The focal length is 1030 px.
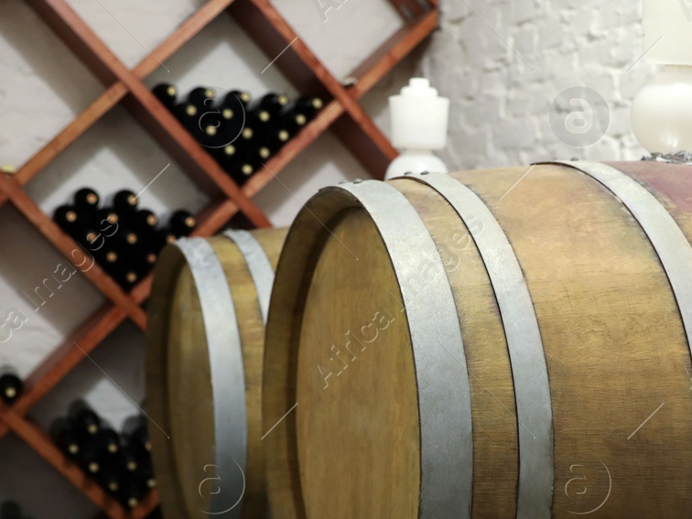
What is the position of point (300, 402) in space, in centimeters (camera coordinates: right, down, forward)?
(-7, 22, 155)

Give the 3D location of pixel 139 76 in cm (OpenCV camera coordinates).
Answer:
(-65, -57, 329)

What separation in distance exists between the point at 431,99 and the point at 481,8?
105 centimetres

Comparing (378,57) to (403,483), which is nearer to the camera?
(403,483)

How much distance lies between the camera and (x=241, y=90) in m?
3.57

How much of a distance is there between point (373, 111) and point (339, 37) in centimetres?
29

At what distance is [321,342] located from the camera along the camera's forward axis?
1.47 meters

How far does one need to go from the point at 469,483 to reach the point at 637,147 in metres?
1.68

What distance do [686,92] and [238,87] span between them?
2.16m

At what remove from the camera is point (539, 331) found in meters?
1.11

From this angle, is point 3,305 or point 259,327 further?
point 3,305

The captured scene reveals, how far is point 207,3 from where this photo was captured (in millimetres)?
3433

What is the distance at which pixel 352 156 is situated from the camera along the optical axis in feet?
12.2

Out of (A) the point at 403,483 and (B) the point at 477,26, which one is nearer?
(A) the point at 403,483

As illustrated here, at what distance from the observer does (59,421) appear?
3381mm

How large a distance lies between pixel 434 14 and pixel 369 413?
260cm

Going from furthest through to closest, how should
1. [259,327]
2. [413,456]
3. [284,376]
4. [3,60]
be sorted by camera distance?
1. [3,60]
2. [259,327]
3. [284,376]
4. [413,456]

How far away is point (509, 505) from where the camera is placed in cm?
107

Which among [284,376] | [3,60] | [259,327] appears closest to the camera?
[284,376]

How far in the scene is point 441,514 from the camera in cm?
106

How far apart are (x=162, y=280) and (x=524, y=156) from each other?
1.27 meters

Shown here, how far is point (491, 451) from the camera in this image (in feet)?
3.52

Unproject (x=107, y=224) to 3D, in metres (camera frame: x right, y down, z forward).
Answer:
(-0.75, -0.11, 3.29)
